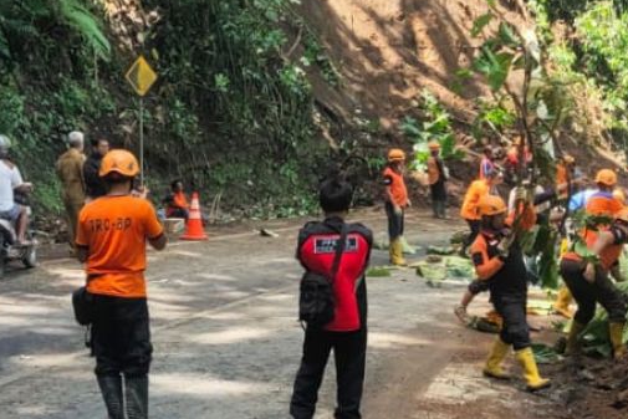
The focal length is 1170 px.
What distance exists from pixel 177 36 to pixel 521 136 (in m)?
12.8

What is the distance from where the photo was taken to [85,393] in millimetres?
8821

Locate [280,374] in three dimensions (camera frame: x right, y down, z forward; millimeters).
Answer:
(-271, 1360, 9754)

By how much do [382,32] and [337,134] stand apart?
16.6 ft

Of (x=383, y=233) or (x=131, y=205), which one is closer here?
(x=131, y=205)

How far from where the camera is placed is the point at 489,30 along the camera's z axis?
106 ft

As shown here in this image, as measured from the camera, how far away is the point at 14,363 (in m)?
9.81

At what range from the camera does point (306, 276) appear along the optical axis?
7.58 metres

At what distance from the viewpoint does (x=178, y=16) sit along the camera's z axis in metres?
24.4

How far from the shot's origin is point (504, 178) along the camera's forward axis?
19551 mm

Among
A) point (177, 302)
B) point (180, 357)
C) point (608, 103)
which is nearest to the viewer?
point (180, 357)

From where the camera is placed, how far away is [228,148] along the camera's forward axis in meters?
24.6

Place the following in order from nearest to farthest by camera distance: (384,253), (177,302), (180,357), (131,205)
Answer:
(131,205), (180,357), (177,302), (384,253)

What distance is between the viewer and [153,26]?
79.2ft

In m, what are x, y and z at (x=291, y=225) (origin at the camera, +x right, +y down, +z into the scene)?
(-0.42, 0.31, 22.77)

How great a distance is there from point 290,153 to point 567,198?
13.3m

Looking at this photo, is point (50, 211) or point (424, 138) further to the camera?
point (424, 138)

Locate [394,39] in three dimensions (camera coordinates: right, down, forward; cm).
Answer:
(216, -455, 3104)

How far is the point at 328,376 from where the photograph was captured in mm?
9795

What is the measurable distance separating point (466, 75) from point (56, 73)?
10879 millimetres

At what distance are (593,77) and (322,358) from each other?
27.7 metres

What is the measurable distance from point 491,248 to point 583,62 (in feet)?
81.8

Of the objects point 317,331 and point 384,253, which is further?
point 384,253
